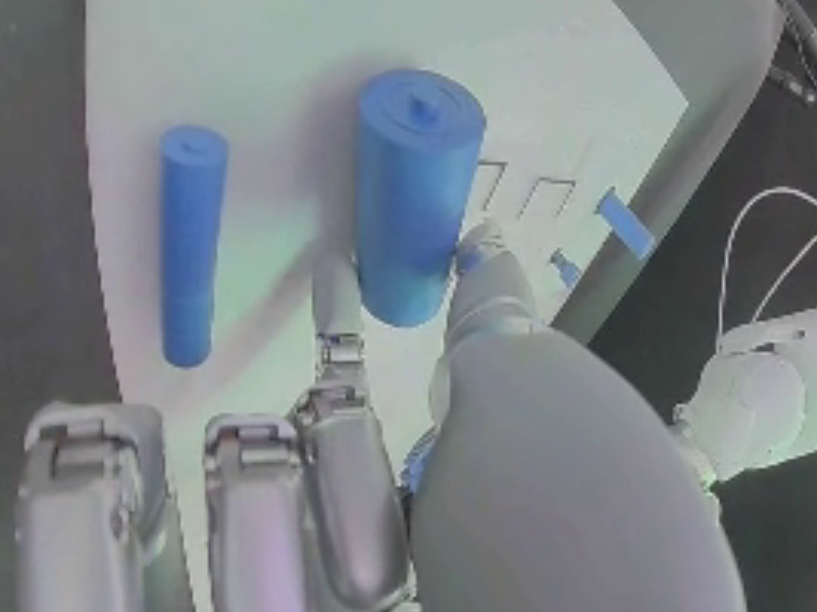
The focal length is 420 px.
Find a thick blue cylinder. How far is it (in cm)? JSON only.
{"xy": [194, 157], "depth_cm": 7.1}
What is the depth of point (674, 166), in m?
0.380
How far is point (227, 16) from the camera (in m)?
0.067
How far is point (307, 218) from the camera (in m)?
0.119
